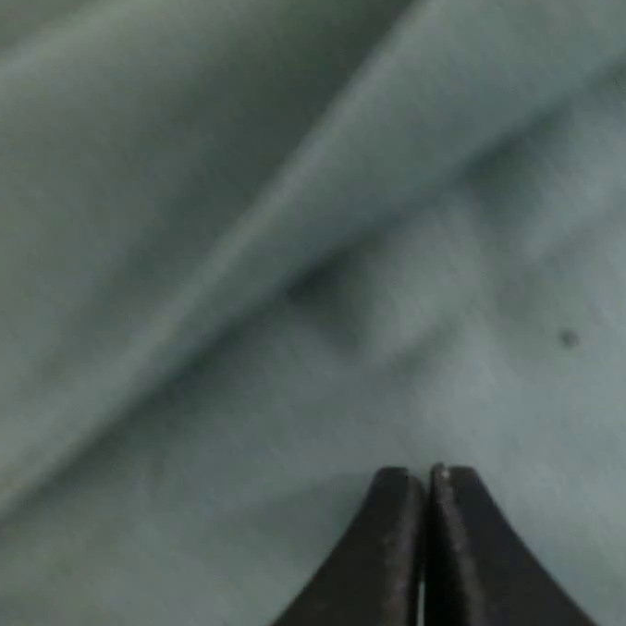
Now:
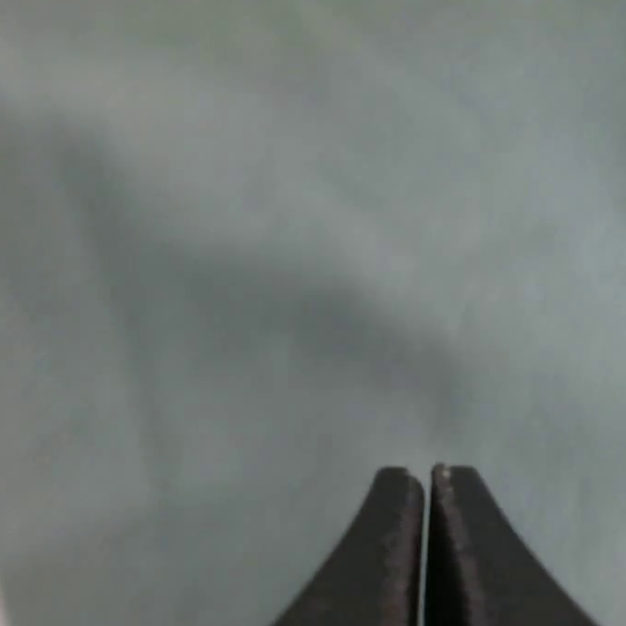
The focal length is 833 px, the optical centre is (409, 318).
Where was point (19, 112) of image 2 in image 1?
out of view
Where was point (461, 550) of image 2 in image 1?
on the gripper
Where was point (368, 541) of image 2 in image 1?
on the gripper
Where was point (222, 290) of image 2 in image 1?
out of view
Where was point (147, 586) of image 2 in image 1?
out of view
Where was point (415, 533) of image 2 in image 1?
on the gripper
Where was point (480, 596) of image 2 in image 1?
on the gripper
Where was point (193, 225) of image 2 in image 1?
out of view
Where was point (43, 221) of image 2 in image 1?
out of view
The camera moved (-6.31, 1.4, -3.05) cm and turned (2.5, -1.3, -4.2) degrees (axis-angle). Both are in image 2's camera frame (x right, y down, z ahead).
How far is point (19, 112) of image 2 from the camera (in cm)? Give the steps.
Same point in image 1: out of view, so can't triangulate
Depth ≈ 15.6 cm
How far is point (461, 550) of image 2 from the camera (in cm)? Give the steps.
Same point in image 1: it moves with the camera, so can't triangulate
Depth ≈ 9.1 cm
